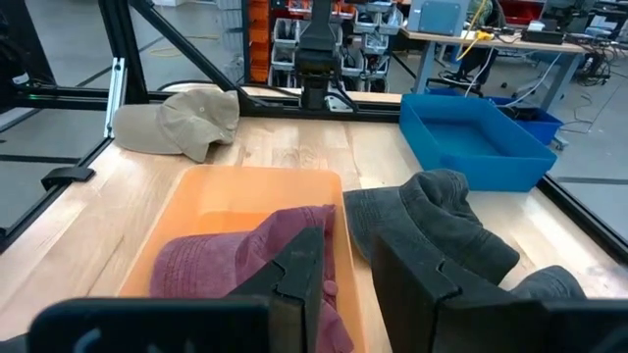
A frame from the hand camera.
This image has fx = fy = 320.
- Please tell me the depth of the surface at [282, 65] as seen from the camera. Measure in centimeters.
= 217.7
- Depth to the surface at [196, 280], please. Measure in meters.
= 0.267
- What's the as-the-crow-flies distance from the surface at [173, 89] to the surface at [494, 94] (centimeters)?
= 329.7
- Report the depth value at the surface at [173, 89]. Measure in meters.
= 0.724
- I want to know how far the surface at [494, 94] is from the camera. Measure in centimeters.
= 317.2
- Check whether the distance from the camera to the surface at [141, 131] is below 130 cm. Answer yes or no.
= yes
